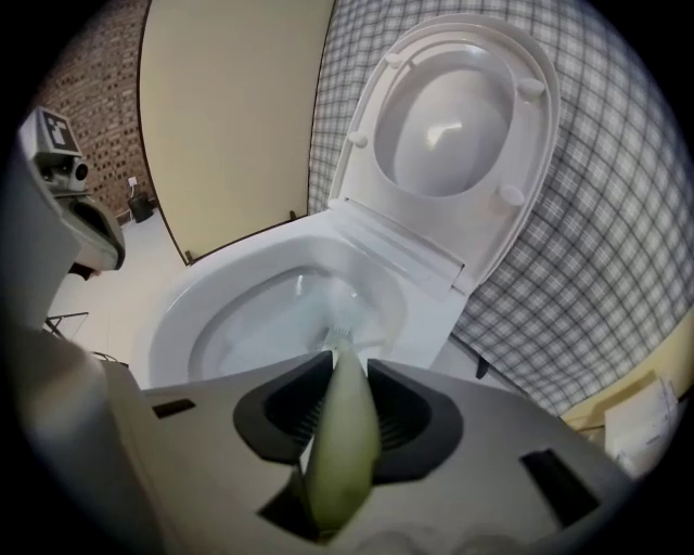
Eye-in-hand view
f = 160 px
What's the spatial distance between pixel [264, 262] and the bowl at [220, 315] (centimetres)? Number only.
13.8
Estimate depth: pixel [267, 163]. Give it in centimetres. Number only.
76.9
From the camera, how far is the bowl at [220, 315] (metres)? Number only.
0.268
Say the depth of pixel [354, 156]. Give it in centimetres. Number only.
31.6
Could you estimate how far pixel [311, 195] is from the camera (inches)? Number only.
41.5
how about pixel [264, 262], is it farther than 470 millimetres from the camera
No.
